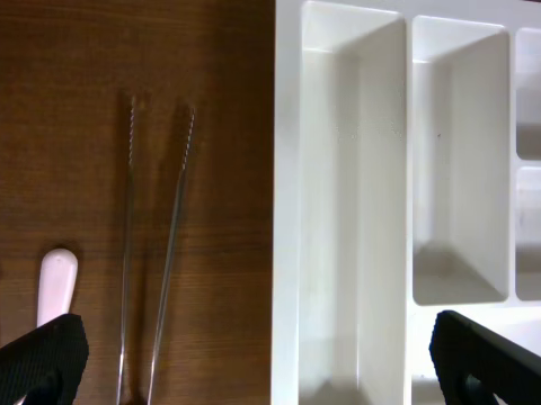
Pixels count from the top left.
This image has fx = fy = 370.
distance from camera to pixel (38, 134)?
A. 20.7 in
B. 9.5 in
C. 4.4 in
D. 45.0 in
B. 9.5 in
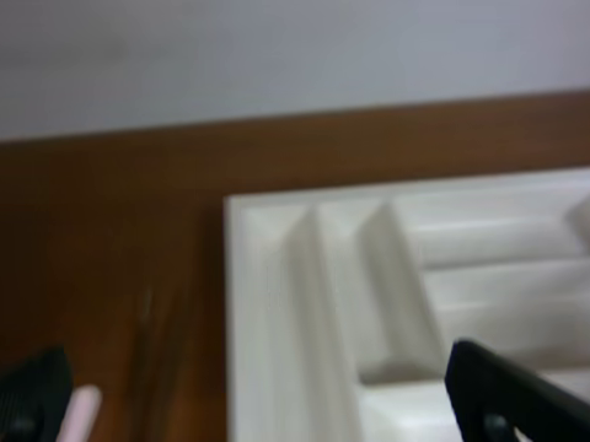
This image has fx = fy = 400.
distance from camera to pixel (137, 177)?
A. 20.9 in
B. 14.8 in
A. 20.9 in
